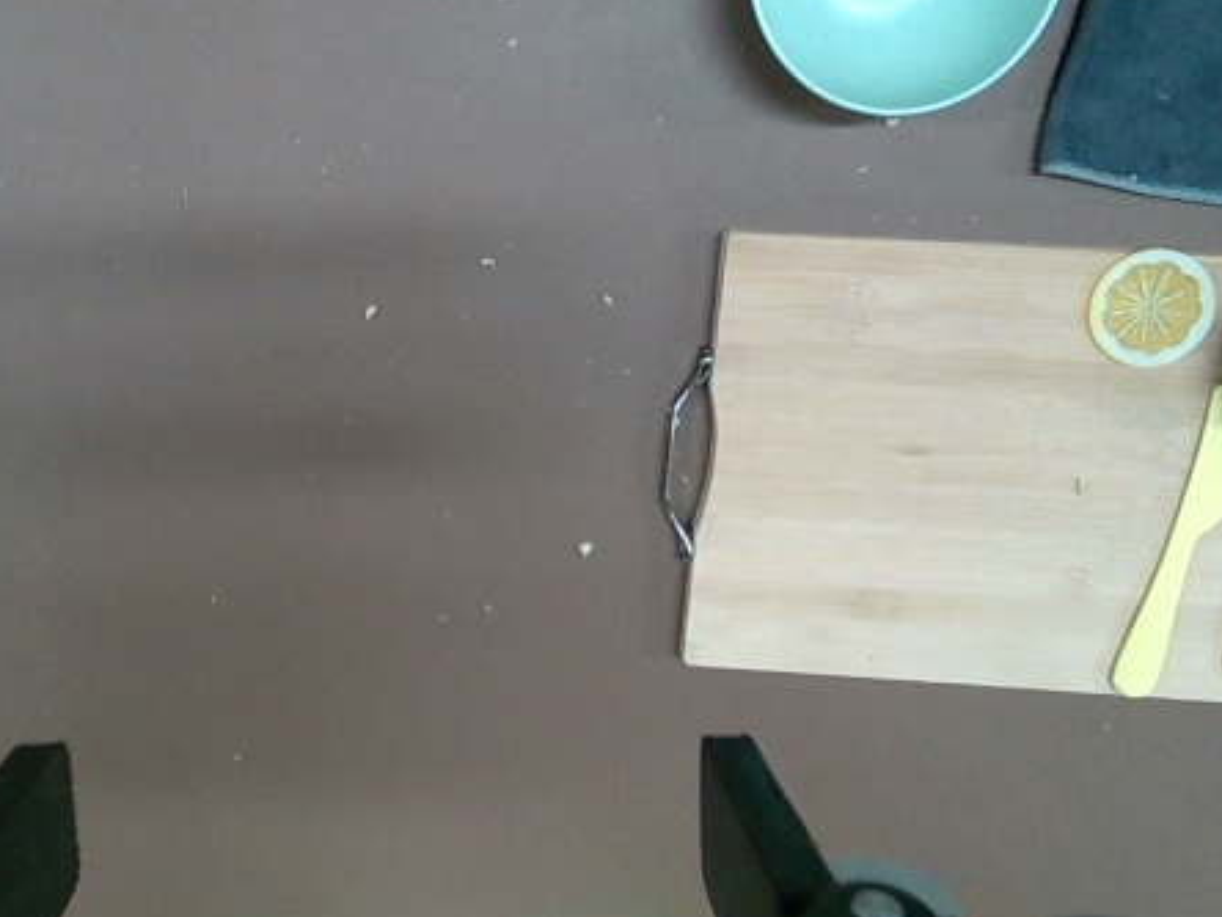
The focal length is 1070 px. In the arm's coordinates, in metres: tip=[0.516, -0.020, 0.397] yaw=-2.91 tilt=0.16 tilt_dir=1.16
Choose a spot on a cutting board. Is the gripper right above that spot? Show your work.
Cutting board: at (937, 461)
Spot straight below the gripper: (502, 300)
Offset right in the image: about 0.219 m
Offset up in the image: about -0.081 m
Image right, in the arm's axes = (cos(yaw), sin(yaw)) = (cos(-2.91), sin(-2.91)) = (-0.973, -0.230)
Image up, in the arm's axes = (-sin(yaw), cos(yaw)) = (0.230, -0.973)
Move = offset right * image right + offset up * image up = 0.219 * (-0.973, -0.230) + (-0.081) * (0.230, -0.973) = (-0.232, 0.028) m
Goal = tip + move = (0.516, -0.020) + (-0.232, 0.028) = (0.284, 0.008) m
Length of the move = sqrt((-0.232)^2 + 0.028^2) = 0.234 m
Lined up (within 0.02 m)? 0.234 >= 0.02, so no
